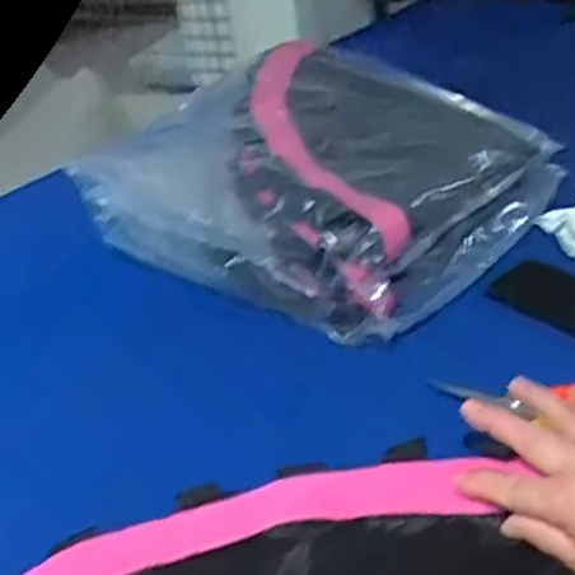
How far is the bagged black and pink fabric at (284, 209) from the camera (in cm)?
85.3
